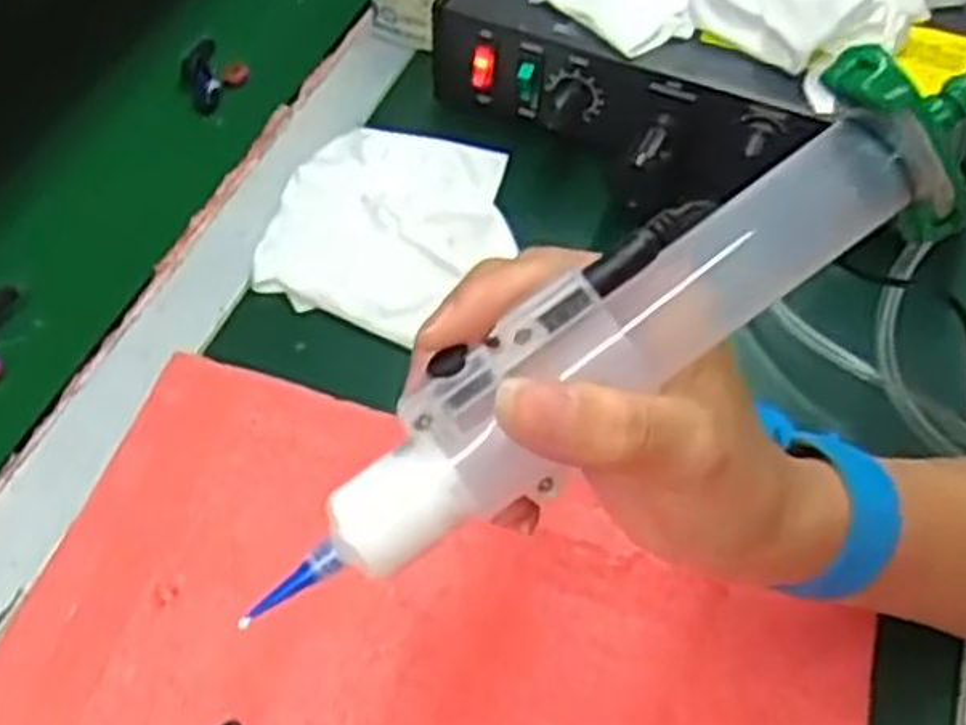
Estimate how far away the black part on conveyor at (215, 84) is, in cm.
58.1
